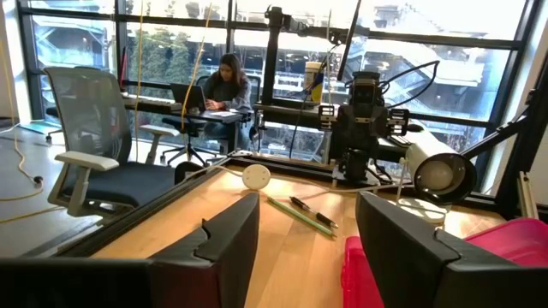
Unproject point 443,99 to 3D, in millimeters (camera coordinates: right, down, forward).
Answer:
(1451, -500, 2396)

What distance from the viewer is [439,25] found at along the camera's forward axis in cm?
225.1

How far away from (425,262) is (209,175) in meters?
0.676

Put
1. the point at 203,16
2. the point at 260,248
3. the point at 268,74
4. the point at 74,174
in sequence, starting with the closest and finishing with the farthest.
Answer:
the point at 260,248 → the point at 268,74 → the point at 74,174 → the point at 203,16

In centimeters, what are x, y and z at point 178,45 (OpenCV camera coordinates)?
(-98.8, -112.4, 278.6)

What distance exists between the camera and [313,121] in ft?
3.687

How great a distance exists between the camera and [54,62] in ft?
10.381

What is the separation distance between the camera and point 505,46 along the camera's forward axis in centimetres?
219.9

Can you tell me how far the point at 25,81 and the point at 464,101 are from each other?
15.390ft

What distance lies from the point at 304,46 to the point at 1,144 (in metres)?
3.558

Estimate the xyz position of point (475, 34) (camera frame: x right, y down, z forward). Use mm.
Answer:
(1608, -989, 2215)

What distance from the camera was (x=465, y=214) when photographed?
25.91 inches

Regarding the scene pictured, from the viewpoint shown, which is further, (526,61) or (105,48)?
(105,48)

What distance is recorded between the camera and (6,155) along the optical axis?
2845mm

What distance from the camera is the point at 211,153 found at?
2735mm

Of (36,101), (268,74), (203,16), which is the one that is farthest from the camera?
(36,101)

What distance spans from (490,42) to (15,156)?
4.568m

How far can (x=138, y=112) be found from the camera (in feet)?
7.543

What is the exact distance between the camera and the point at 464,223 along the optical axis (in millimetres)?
610

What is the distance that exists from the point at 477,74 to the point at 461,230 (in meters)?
2.309

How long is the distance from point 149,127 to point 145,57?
4.565ft

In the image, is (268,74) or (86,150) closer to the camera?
(268,74)
